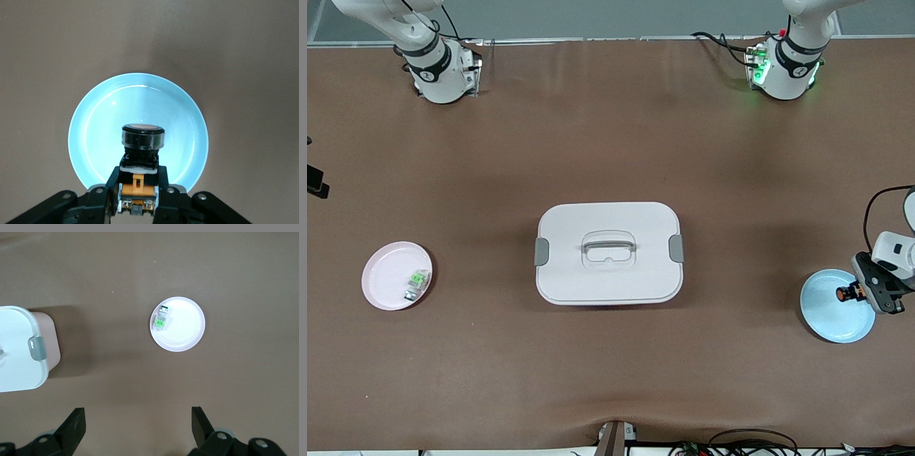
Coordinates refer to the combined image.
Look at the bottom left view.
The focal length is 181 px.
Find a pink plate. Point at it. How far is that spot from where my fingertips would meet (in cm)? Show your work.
Where the fingertips would meet: pixel (138, 410), depth ≈ 16.4 cm
Pink plate: pixel (187, 329), depth ≈ 62.4 cm
Forward = object depth - fingertip depth = 62.4 - 16.4 = 46.0 cm
Right of the fingertips ≈ 13.9 cm
Down from the fingertips ≈ -11.1 cm
Total distance = sqrt(forward^2 + right^2 + down^2) = sqrt(46.0^2 + 13.9^2 + (-11.1)^2) = 49.3 cm
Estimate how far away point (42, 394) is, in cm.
68.9
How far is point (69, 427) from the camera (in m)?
0.120
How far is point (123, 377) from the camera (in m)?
0.669
